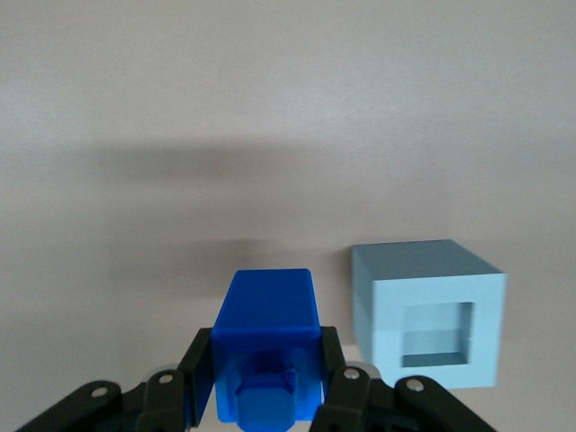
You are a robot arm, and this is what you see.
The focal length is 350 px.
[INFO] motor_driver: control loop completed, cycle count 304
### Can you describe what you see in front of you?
I see a plain, pale greyish surface with soft shadows across it. Near the bottom, a bright blue block sits between the black fingers of my gripper, and a light blue block with a square recess is just to the right.

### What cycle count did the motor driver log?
304 cycles

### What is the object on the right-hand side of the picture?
It's a light blue cube-shaped block with a square recess in its front face.

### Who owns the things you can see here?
I can't tell who owns them from a photo.

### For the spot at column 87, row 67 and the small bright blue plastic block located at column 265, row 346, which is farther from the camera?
the spot at column 87, row 67

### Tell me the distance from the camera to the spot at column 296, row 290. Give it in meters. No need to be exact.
0.18 m

